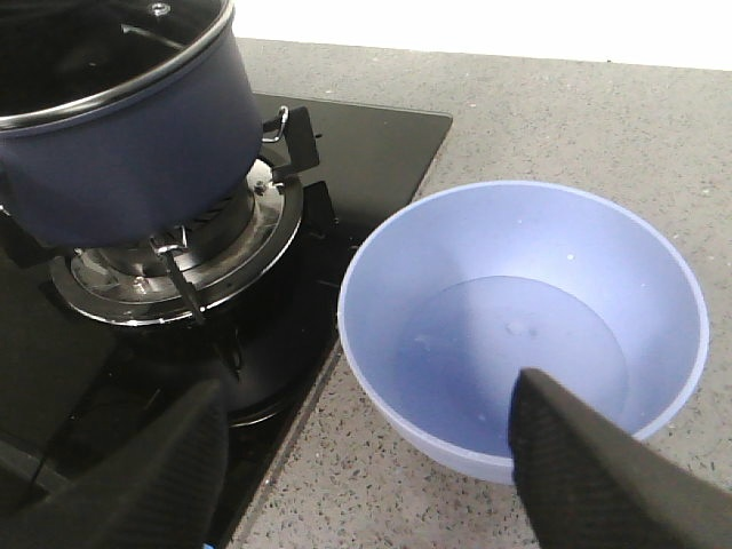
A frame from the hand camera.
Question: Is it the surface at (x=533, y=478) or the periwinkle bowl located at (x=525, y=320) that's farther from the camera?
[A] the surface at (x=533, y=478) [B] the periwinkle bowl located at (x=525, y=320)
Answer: B

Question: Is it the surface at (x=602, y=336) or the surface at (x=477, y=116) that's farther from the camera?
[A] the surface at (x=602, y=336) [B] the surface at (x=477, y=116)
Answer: B

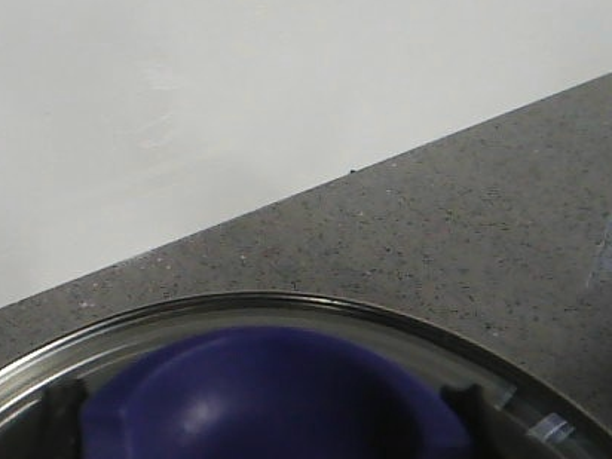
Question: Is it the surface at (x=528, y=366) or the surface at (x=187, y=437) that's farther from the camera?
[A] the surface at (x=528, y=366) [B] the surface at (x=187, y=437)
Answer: A

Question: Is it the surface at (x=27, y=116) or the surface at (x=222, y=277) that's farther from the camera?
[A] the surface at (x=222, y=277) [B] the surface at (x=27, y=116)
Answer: A

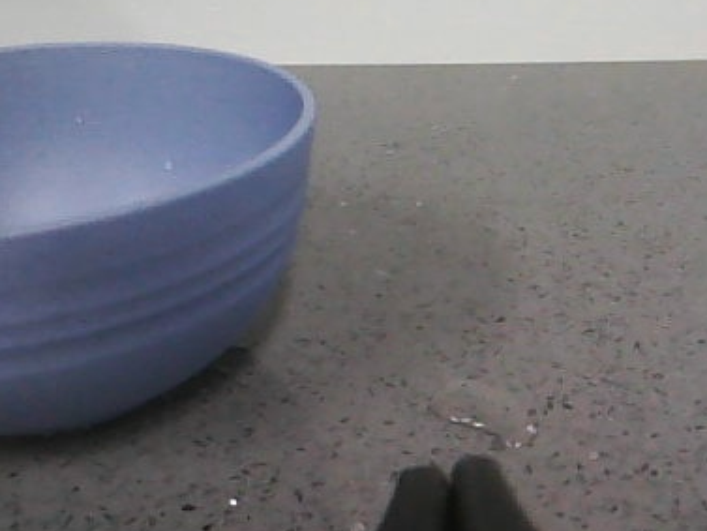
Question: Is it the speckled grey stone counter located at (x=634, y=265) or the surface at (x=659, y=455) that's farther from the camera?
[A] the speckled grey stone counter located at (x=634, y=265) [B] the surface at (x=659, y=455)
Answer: A

